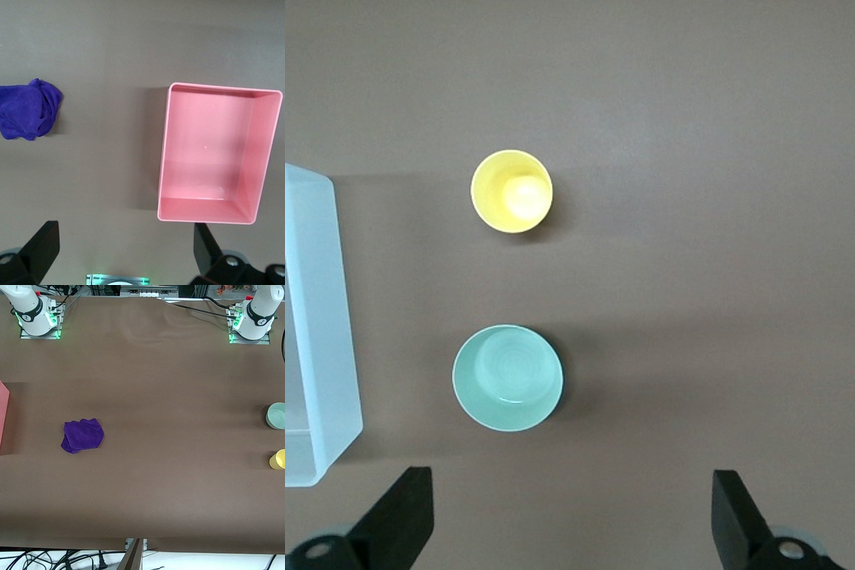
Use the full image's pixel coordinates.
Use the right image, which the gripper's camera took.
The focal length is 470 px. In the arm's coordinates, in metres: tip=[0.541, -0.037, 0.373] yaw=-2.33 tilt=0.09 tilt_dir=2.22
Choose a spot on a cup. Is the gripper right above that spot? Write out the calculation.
Cup: pixel (512, 193)
Going straight down, the gripper lands at: (600, 293)
Offset right in the image ≈ -0.095 m
Offset up in the image ≈ 0.114 m
Image right, in the arm's axes = (cos(yaw), sin(yaw)) = (cos(-2.33), sin(-2.33)) = (-0.688, -0.725)
Image up, in the arm's axes = (-sin(yaw), cos(yaw)) = (0.725, -0.688)
Move = offset right × image right + offset up × image up = -0.095 × (-0.688, -0.725) + 0.114 × (0.725, -0.688) = (0.148, -0.010) m
New position = tip + move = (0.541, -0.037) + (0.148, -0.010) = (0.689, -0.047) m
Length of the move = √(0.148² + (-0.010)²) = 0.148 m
Lined up (within 0.02 m)? 0.148 ≥ 0.02, so no
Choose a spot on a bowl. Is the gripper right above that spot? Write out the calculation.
Bowl: pixel (508, 377)
Going straight down, the gripper lands at: (600, 293)
Offset right in the image ≈ -0.112 m
Offset up in the image ≈ -0.099 m
Image right, in the arm's axes = (cos(yaw), sin(yaw)) = (cos(-2.33), sin(-2.33)) = (-0.688, -0.725)
Image up, in the arm's axes = (-sin(yaw), cos(yaw)) = (0.725, -0.688)
Move = offset right × image right + offset up × image up = -0.112 × (-0.688, -0.725) + (-0.099) × (0.725, -0.688) = (0.005, 0.149) m
New position = tip + move = (0.541, -0.037) + (0.005, 0.149) = (0.546, 0.112) m
Length of the move = √(0.005² + 0.149²) = 0.149 m
Lined up (within 0.02 m)? 0.149 ≥ 0.02, so no
